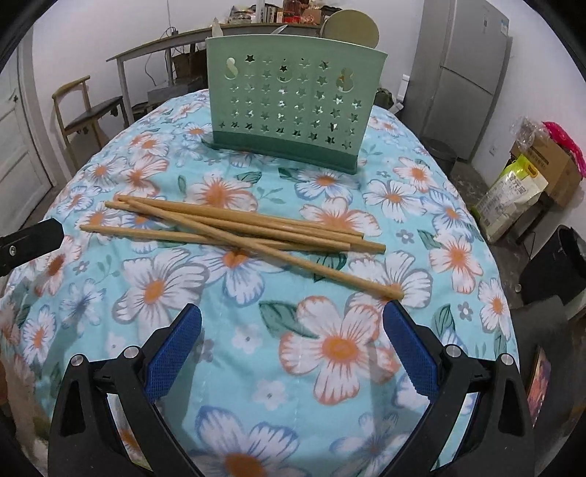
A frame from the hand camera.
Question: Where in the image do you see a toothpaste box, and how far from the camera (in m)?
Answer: I can't spot any toothpaste box.

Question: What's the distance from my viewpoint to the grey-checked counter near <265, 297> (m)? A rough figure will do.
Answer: I'd need a view that shows the grey-checked counter, and this one doesn't.

Question: Find the distance between the green perforated utensil holder near <289, 100> and the camera. (Unit: m) A rough figure will do.
Answer: Around 0.20 metres.

Question: Using depth, how far is the spot at pixel <226, 71> from the floral tablecloth near <329, 348> (m)? A rough figure will do.
Answer: About 0.26 metres apart.

